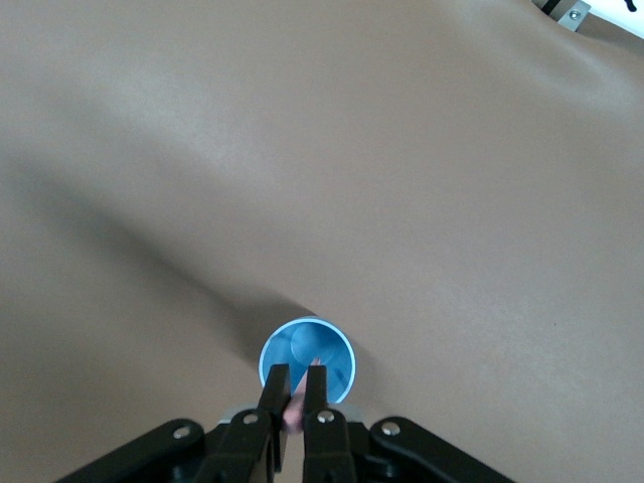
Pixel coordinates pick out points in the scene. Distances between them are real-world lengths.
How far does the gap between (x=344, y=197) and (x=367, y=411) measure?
22.8 centimetres

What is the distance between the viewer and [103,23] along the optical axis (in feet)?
1.448

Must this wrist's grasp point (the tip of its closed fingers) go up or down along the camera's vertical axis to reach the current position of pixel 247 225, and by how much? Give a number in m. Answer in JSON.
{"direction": "up", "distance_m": 0.078}

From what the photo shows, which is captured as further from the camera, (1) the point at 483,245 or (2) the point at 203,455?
(1) the point at 483,245

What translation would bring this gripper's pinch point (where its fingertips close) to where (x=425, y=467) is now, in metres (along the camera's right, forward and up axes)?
(0.035, -0.070, 0.006)

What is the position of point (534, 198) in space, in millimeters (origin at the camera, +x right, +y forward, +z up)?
(228, 419, 48)

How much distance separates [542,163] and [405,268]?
190 millimetres

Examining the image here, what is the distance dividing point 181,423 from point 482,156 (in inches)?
15.94

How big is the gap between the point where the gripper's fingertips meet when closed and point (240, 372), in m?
0.271

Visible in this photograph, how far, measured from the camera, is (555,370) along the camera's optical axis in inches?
16.00

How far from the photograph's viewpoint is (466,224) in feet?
1.372

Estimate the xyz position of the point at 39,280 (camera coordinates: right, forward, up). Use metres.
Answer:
(-0.311, 0.421, -0.041)

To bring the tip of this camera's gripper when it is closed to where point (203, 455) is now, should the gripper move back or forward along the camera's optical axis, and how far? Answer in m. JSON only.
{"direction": "back", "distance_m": 0.057}

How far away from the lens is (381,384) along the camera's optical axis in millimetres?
409

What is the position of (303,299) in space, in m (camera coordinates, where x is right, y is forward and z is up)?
(-0.023, 0.416, -0.060)

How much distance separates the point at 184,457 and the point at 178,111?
407 mm

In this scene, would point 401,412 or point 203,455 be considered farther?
point 401,412

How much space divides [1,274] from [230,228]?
257mm

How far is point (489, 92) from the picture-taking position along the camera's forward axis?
0.427m

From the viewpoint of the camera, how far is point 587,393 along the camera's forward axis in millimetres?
404

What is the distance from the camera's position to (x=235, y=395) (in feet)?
1.344

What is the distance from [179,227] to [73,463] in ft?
0.890

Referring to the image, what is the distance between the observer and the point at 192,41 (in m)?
0.438

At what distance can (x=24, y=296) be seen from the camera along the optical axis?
421 millimetres

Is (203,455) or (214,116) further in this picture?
(214,116)
